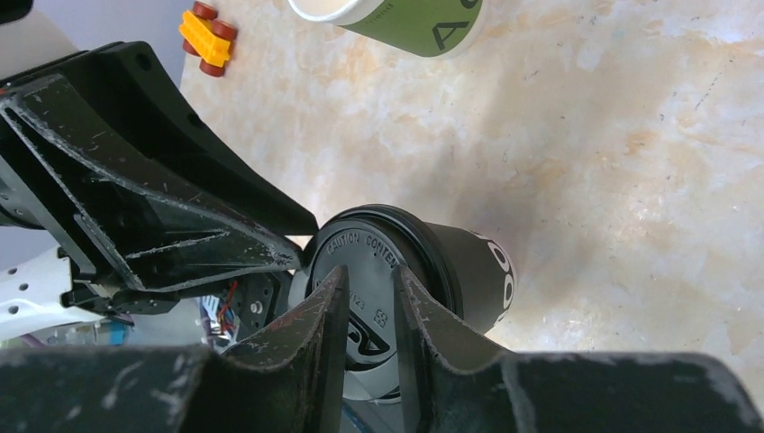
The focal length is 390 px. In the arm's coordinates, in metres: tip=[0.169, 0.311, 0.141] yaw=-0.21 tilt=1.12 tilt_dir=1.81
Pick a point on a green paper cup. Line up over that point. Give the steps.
Green paper cup: pixel (431, 27)
Going straight down, the gripper lands at: (386, 272)
Gap right in the picture ≈ -0.021 m (measured parallel to the ground, though from here the point appears right of the landing spot)
Gap up in the picture ≈ 0.139 m
Picture right, in the arm's axes = (cos(yaw), sin(yaw)) = (cos(-0.21), sin(-0.21)) = (0.978, -0.208)
Picture up, in the arm's axes = (-sin(yaw), cos(yaw)) = (0.208, 0.978)
Move = gap right × picture right + gap up × picture up = -0.021 × (0.978, -0.208) + 0.139 × (0.208, 0.978) = (0.008, 0.140) m
Goal = tip + move = (0.169, 0.311) + (0.008, 0.140) = (0.177, 0.451) m
Length of the move = √(0.008² + 0.140²) = 0.140 m
Lined up already (within 0.02 m)? 0.140 ≥ 0.02, so no
